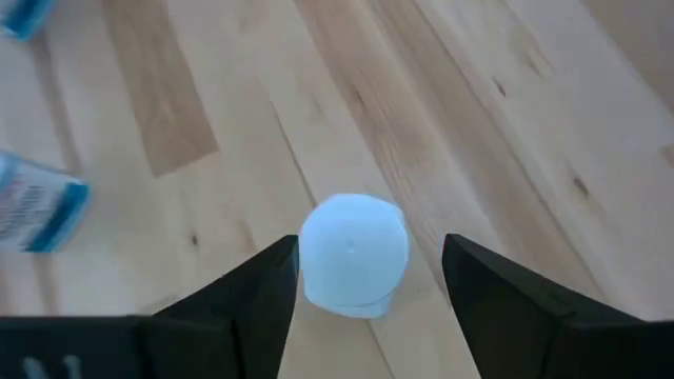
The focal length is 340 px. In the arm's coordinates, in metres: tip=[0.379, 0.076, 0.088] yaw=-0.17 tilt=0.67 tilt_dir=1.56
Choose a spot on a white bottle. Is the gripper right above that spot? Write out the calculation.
White bottle: at (353, 253)
Where the gripper would land: (374, 253)
Error right in the image: about -0.007 m
Error up in the image: about 0.001 m
Image right, in the arm's axes = (cos(yaw), sin(yaw)) = (cos(-0.17), sin(-0.17)) = (0.986, -0.169)
Image up, in the arm's axes = (-sin(yaw), cos(yaw)) = (0.169, 0.986)
Move = error right * image right + error up * image up = -0.007 * (0.986, -0.169) + 0.001 * (0.169, 0.986) = (-0.007, 0.002) m
New position = tip + move = (0.379, 0.076) + (-0.007, 0.002) = (0.372, 0.078) m
Distance to move = sqrt((-0.007)^2 + 0.002^2) = 0.007 m
Lined up (within 0.02 m)? 0.007 < 0.02, so yes
